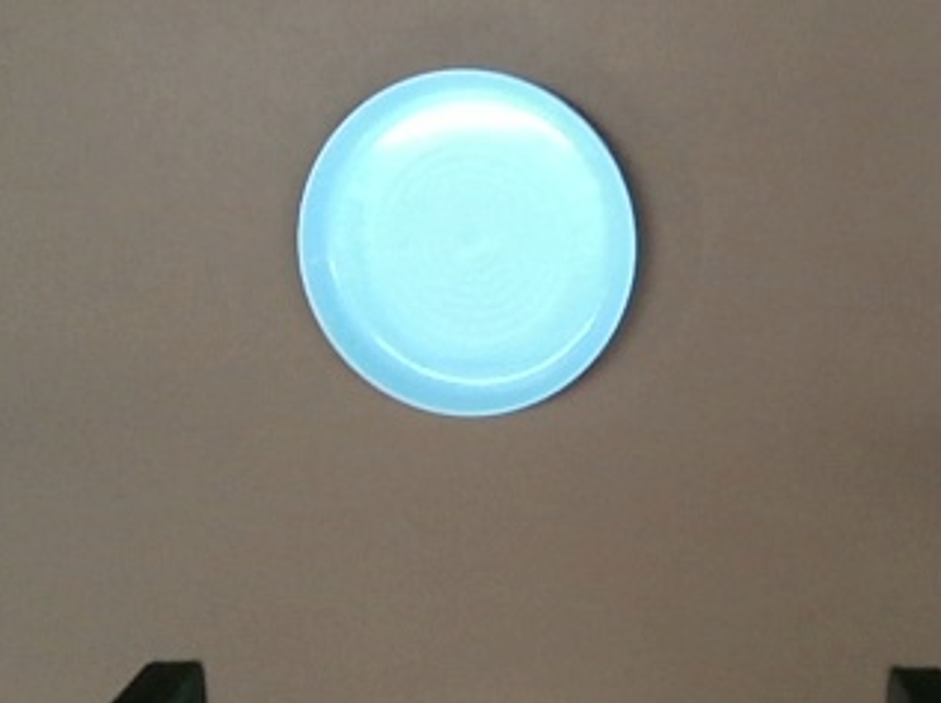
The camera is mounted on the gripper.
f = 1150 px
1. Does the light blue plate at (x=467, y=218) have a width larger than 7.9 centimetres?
Yes.
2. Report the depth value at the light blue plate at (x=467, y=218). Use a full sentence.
The light blue plate at (x=467, y=218) is at a depth of 62.8 centimetres.
